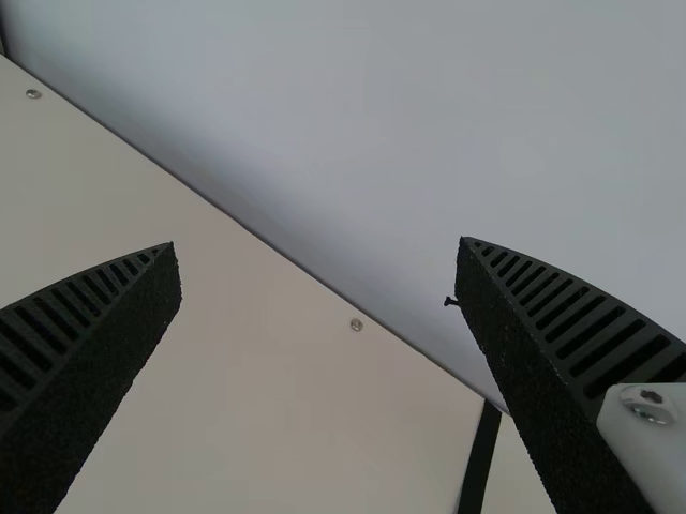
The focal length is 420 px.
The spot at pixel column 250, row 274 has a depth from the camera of 44.4 centimeters.
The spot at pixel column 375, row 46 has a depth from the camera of 34.2 centimeters.
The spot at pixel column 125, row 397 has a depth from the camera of 33.6 centimeters.
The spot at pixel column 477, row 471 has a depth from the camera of 41.3 centimeters.
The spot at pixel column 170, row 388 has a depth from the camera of 35.3 centimeters.
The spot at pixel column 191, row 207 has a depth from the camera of 46.4 centimeters.
